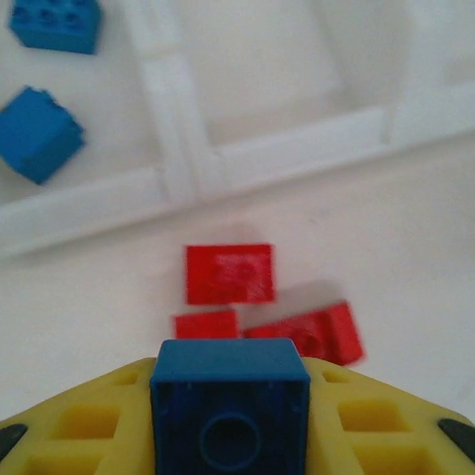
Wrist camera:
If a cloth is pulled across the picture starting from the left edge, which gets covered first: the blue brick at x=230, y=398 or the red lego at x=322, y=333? The blue brick.
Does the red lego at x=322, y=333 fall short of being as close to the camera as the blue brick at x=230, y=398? Yes.
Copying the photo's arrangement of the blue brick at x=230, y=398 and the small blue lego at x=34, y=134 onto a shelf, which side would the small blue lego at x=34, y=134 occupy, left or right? Left.
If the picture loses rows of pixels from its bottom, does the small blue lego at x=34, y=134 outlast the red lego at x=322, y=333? Yes.
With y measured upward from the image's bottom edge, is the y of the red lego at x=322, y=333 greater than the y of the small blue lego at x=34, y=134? No.
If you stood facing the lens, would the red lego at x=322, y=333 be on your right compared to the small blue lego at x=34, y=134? No.
